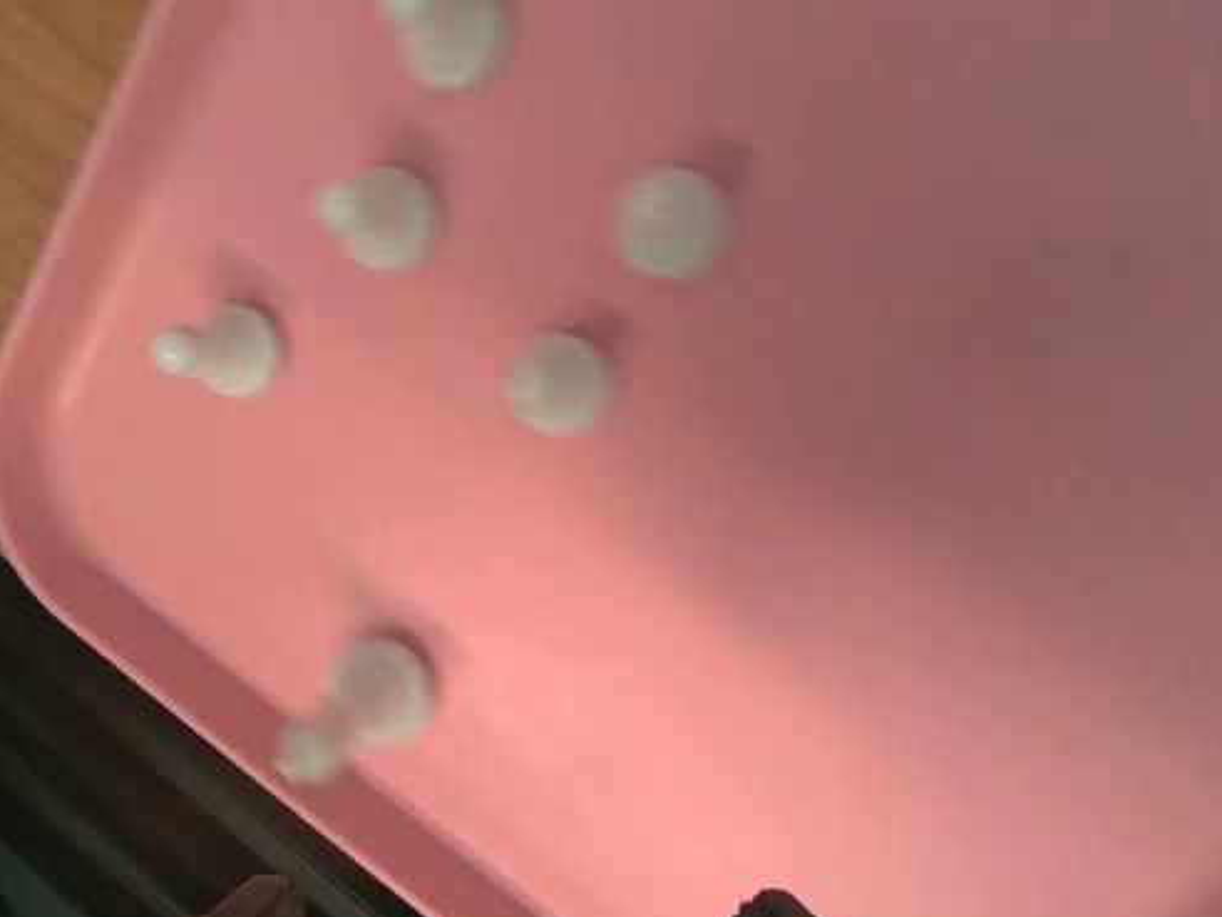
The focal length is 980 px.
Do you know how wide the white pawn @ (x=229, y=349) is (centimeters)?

1.4 cm

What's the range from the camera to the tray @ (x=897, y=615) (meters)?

0.152 m

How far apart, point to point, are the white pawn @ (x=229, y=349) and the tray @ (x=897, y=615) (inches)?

4.7 in

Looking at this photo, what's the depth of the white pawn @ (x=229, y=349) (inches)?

6.6 in

